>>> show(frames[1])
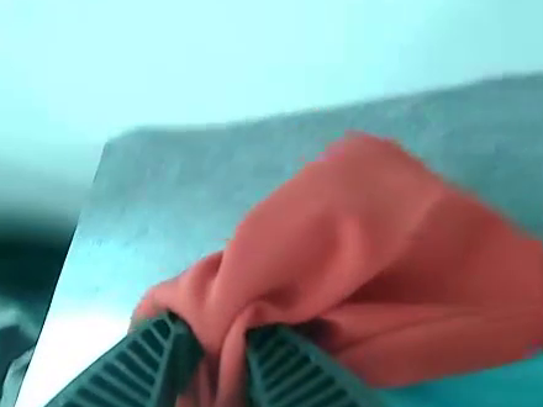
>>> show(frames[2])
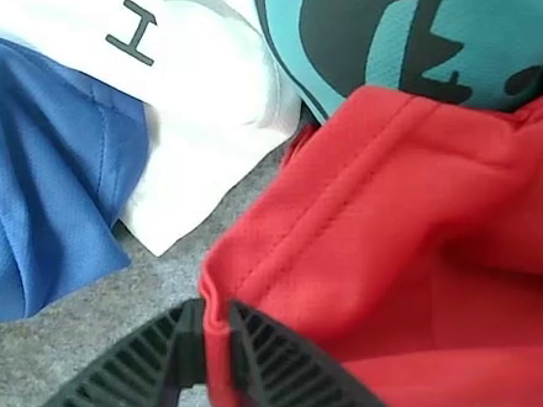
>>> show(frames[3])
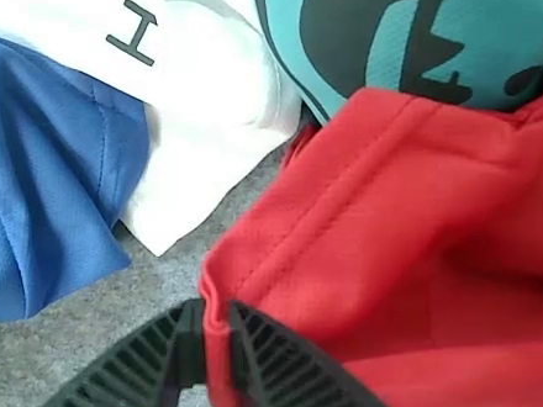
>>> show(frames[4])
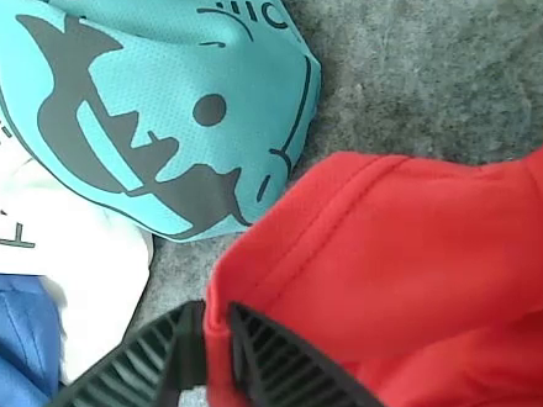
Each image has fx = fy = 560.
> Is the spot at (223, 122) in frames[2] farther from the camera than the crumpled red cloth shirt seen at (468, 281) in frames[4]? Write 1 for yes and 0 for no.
1
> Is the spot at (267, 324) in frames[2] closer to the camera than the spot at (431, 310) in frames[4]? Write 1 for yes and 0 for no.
1
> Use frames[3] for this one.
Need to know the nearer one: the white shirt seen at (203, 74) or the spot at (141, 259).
The white shirt seen at (203, 74).
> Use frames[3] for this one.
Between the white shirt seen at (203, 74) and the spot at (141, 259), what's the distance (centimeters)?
8.5 cm.
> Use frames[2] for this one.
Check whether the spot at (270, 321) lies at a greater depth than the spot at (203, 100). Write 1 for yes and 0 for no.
0
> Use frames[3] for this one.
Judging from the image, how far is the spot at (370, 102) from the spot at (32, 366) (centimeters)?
19.8 cm.
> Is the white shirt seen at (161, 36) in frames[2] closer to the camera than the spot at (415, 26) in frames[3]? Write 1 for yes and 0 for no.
0
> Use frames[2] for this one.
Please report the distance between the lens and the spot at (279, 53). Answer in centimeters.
16.5 cm.
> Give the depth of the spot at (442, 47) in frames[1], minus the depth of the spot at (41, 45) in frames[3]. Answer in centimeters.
26.1 cm.
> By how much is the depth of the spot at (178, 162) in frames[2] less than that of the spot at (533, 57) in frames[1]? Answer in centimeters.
21.9 cm.
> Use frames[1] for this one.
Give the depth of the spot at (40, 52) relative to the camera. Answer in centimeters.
52.0 cm.
